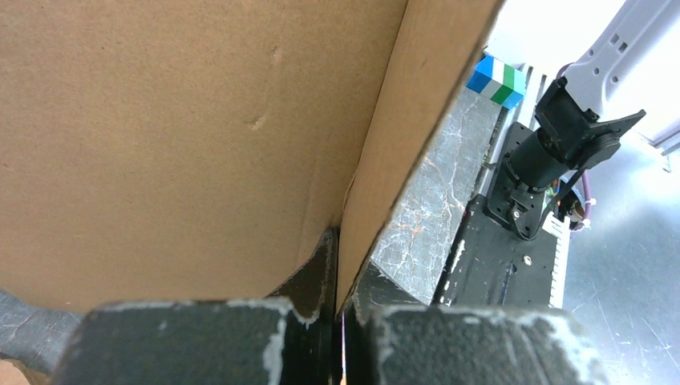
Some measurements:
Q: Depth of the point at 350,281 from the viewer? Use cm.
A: 8.3 centimeters
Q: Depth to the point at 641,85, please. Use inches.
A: 11.9 inches
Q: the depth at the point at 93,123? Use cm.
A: 12.2 centimeters
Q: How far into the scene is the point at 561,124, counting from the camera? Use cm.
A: 36.7 centimeters
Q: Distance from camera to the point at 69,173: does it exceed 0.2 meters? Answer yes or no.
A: no
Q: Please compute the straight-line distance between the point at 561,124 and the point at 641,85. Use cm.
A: 7.4 centimeters
